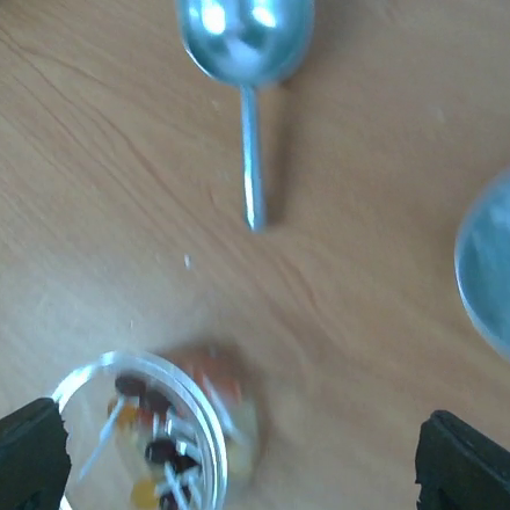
remaining stroke from the gripper tips to the silver metal scoop at pixel (x=246, y=38) (centimetres) = 14.9
EE-frame vertical error the silver metal scoop at pixel (x=246, y=38) (centimetres) = up: 7.7
